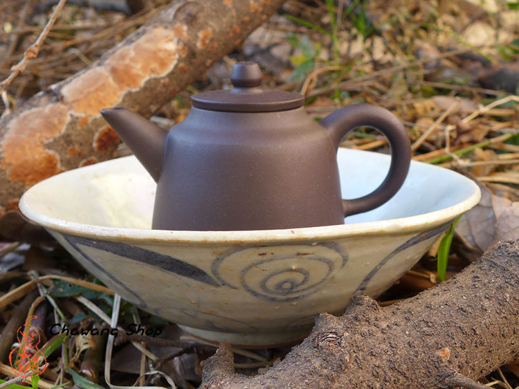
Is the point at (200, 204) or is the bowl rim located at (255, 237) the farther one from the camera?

point at (200, 204)

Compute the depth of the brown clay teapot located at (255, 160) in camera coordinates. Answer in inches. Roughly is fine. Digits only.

12

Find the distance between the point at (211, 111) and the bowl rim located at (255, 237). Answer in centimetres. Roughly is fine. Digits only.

8

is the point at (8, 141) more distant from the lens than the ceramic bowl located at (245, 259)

Yes.

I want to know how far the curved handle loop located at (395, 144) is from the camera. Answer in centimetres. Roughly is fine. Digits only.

33

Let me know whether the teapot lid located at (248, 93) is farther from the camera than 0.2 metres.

Yes.

